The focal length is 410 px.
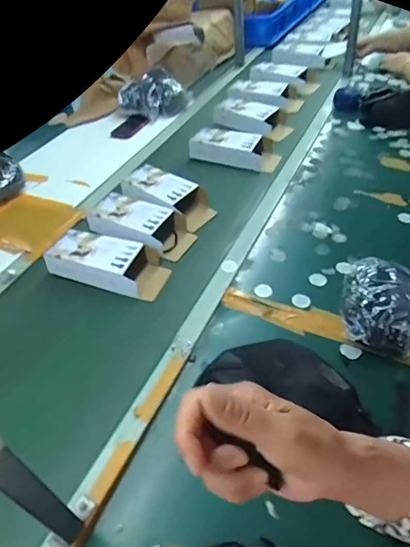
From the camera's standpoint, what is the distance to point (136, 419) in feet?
2.10

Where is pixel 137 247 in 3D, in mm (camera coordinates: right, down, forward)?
(-142, -55, 857)

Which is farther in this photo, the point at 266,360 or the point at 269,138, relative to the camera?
the point at 269,138

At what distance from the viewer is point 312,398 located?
0.58 metres

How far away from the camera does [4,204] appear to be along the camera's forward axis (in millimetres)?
1074

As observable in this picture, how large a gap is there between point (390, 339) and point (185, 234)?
0.48 m

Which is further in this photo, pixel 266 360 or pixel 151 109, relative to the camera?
pixel 151 109

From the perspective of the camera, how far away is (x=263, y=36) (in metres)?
1.80

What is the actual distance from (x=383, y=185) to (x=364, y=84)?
66.7 cm

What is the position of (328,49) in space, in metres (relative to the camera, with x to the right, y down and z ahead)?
(0.463, -0.842, 1.533)

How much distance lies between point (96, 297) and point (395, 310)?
1.839 ft

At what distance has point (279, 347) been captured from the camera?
64.7 centimetres

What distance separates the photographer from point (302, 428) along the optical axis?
23.5 centimetres

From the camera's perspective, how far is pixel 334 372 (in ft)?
1.99

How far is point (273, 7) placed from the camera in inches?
81.56

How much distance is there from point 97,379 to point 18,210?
576 millimetres

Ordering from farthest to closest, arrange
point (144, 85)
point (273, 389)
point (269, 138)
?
point (144, 85) > point (269, 138) > point (273, 389)

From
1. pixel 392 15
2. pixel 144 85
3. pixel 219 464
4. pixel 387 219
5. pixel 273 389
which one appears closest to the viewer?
pixel 219 464

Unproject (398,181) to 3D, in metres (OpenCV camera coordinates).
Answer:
(0.490, -0.232, 1.031)

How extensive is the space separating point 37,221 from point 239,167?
54.2 centimetres

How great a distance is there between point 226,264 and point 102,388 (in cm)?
35.7

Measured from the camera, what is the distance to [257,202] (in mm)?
1038

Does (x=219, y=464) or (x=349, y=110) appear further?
(x=349, y=110)
